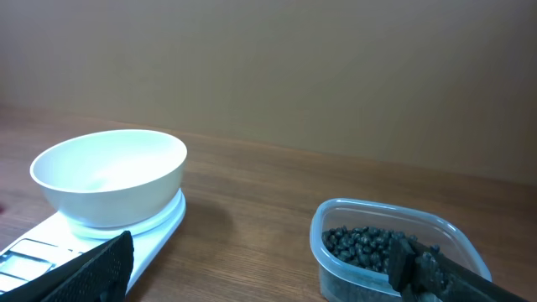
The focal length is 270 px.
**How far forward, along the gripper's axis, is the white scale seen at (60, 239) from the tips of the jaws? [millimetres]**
In the gripper's forward direction, the gap from the tips to the white scale seen at (60, 239) measures 163 millimetres.

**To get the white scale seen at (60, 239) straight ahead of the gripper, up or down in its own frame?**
In the gripper's frame, the vertical direction toward the white scale seen at (60, 239) is down.

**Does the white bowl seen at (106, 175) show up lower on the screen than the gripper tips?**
No.

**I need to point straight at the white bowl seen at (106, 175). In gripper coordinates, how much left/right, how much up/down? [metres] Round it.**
The sideways and vertical offset from the gripper's axis to the white bowl seen at (106, 175) is 0.23 metres to the left and 0.12 metres down.

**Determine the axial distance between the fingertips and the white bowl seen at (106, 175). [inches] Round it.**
Along the gripper's pointing direction, the white bowl seen at (106, 175) lies ahead of the fingertips by 10 inches.

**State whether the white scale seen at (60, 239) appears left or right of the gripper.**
For alignment with the white scale seen at (60, 239), the direction of travel is left.

